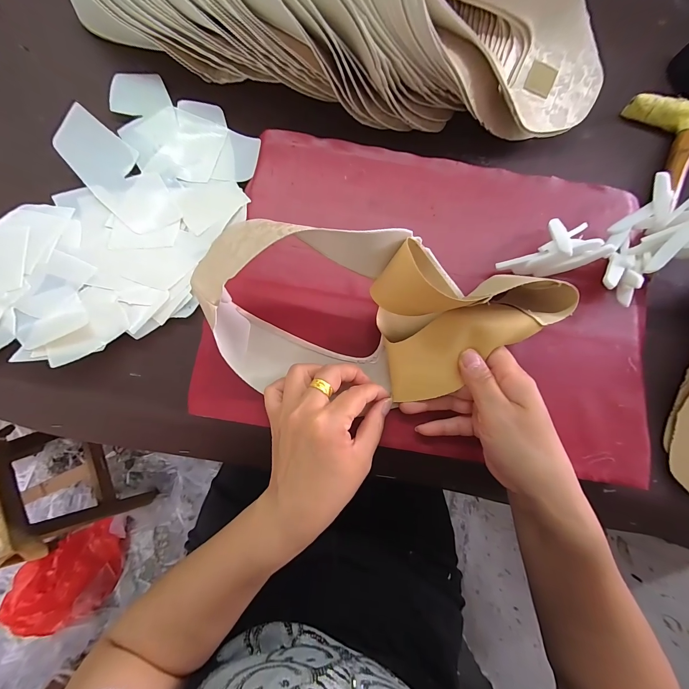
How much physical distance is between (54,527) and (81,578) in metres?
0.36

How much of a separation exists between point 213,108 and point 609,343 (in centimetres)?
48.5

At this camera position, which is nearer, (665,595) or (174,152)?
(174,152)

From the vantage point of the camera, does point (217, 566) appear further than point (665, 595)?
No

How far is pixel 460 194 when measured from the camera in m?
0.31

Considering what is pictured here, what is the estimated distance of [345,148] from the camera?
0.32 meters

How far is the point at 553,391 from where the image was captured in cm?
28.2

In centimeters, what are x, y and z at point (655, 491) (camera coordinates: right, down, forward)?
(30.5, 14.4, 29.4)

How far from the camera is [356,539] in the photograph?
0.36 meters

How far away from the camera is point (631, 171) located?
14.10 inches

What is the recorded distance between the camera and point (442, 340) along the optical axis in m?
0.24

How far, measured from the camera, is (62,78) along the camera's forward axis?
0.35 meters

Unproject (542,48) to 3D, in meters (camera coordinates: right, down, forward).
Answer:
(0.213, -0.319, 0.323)

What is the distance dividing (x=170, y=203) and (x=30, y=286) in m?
0.15

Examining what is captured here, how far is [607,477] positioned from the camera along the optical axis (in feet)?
0.86

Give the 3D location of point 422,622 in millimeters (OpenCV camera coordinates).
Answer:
(86, 307, 331)

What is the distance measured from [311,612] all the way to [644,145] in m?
0.66

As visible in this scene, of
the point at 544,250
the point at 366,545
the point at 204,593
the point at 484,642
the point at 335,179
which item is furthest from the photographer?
the point at 484,642

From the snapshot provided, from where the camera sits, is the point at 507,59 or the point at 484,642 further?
the point at 484,642

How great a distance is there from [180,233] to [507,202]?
338 millimetres

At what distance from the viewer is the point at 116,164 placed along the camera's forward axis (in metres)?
0.31

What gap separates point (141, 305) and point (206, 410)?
0.12 m

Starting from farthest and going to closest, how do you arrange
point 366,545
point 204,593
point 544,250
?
point 366,545, point 544,250, point 204,593
